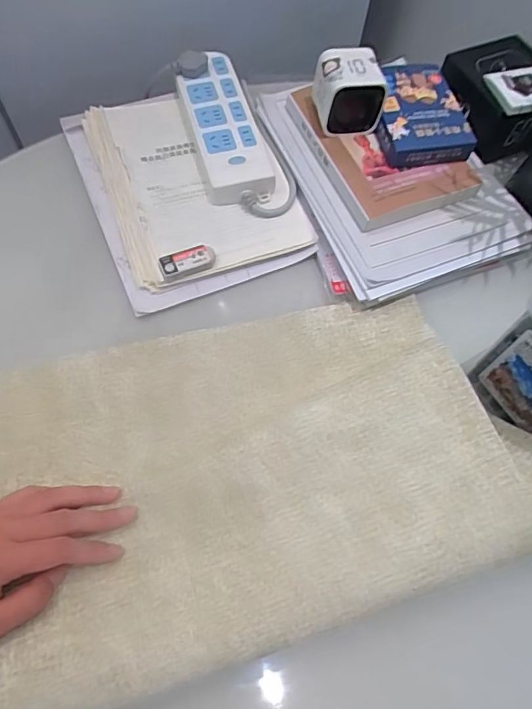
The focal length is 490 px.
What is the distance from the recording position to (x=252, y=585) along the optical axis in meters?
0.366

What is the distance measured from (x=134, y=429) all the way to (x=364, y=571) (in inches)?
9.21

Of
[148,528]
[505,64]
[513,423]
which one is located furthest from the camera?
[505,64]

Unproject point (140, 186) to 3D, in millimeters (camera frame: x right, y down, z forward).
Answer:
(-143, -193, 557)

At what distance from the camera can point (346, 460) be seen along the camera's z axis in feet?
1.335

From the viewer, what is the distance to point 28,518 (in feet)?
1.226

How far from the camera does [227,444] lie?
0.422m

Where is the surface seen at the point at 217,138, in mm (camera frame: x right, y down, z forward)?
(-56, -251, 564)

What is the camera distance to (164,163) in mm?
578

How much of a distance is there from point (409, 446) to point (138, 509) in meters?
0.233

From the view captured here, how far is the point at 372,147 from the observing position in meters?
0.545

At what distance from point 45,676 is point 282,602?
0.172 meters

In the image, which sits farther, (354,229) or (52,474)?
(354,229)

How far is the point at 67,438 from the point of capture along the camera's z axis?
446mm

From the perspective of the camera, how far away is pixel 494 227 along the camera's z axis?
21.00 inches

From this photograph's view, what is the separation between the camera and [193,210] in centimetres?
54.9

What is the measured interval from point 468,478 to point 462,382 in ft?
0.267

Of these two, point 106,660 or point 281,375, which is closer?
point 106,660

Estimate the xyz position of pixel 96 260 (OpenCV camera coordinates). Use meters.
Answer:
(-0.201, -0.111, 0.577)

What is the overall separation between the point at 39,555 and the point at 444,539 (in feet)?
0.998

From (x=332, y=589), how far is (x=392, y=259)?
0.324 m

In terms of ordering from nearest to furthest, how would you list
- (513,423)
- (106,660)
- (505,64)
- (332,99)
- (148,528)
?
(106,660) < (148,528) < (513,423) < (332,99) < (505,64)

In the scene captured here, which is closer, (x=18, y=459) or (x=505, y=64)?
(x=18, y=459)
